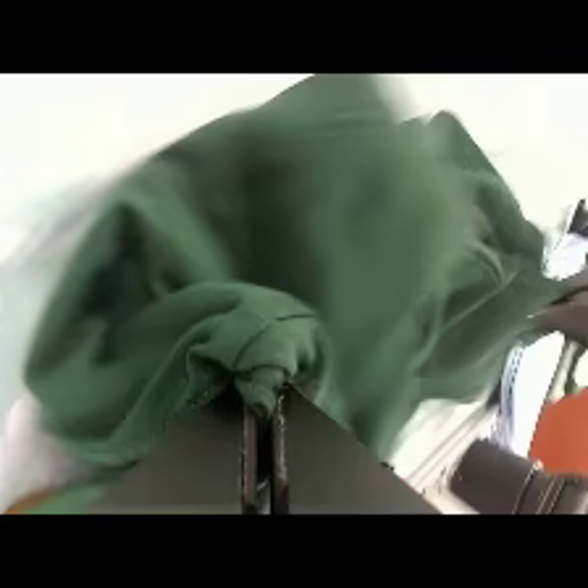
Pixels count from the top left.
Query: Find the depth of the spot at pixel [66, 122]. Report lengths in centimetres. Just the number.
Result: 20.2
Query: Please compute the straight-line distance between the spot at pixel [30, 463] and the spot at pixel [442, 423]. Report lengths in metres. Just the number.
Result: 0.470
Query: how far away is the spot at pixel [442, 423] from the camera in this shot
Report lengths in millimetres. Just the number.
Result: 631
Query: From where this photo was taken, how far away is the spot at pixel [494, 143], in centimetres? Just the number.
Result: 50.5
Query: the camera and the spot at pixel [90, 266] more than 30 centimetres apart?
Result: no
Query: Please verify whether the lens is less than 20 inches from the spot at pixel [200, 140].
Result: yes
